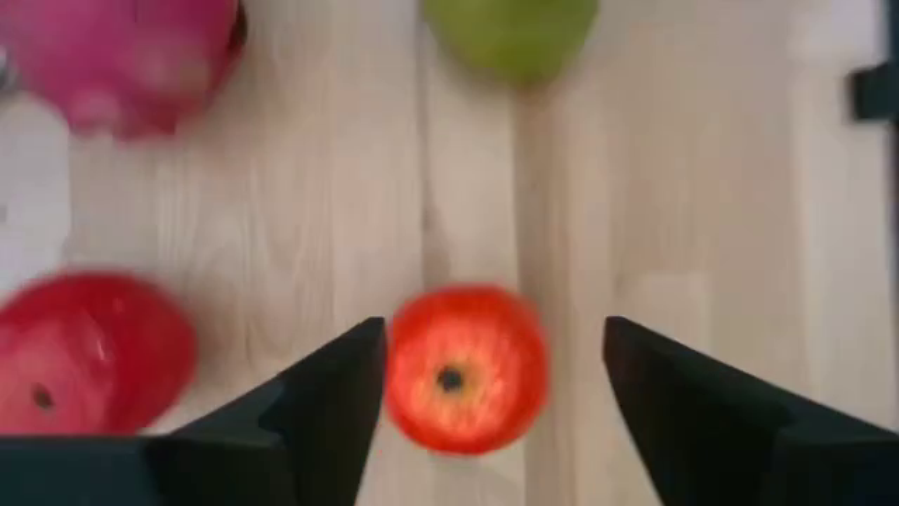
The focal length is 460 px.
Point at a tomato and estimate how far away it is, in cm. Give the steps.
Position in the image: (467, 356)
Endpoints: (467, 286), (467, 453)
Apparent size = 453 - 286 = 167 px
Actual size ≈ 6.5 cm
Depth = focal length × actual size / apparent size = 460 × 6.5 / 167 = 17.9 cm
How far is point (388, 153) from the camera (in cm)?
23.2
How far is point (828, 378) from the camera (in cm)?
22.4
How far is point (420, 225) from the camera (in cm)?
23.1
